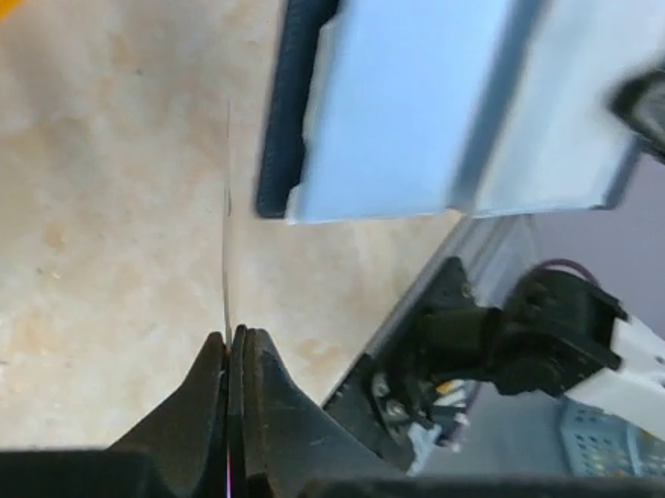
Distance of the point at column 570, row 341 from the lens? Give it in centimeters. 48.6 cm.
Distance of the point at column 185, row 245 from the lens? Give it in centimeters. 37.7 cm.
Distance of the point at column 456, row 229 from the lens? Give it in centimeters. 67.6 cm.
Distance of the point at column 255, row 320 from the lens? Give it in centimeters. 42.4 cm.
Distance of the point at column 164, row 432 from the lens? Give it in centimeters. 8.4 cm.
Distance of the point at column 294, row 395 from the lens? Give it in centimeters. 10.0 cm.
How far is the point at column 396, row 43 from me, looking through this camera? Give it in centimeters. 19.9 cm.
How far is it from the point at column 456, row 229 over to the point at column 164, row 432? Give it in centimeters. 61.0 cm.
